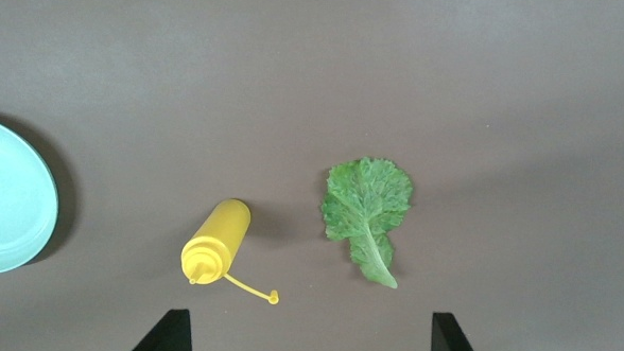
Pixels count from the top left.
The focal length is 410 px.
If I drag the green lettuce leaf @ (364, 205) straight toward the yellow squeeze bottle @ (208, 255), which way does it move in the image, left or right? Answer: left
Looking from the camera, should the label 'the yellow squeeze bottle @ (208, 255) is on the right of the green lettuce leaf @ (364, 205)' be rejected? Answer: yes
